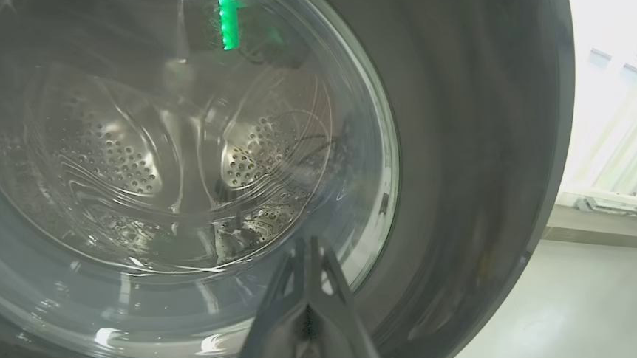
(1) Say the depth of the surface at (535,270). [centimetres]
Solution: Maybe 126.2 centimetres.
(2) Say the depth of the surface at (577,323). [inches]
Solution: The surface at (577,323) sits about 42.0 inches away.
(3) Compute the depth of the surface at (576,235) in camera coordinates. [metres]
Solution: Looks like 1.542 metres.
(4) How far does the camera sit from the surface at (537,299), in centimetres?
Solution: Estimated at 112.6 centimetres.
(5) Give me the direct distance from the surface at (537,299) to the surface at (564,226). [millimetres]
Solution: About 548 millimetres.
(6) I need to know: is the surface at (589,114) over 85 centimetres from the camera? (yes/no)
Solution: yes
